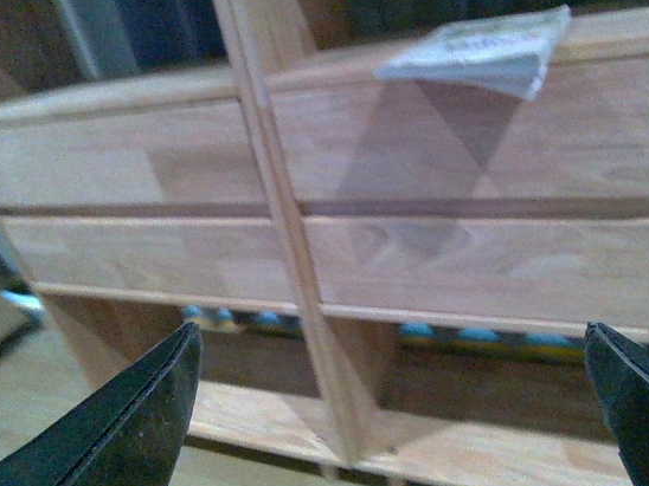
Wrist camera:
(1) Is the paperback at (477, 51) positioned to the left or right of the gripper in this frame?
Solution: Right
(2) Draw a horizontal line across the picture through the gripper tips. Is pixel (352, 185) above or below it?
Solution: Above
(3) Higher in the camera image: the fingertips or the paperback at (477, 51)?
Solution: The paperback at (477, 51)
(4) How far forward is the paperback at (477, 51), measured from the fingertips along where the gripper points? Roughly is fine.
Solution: 13 inches
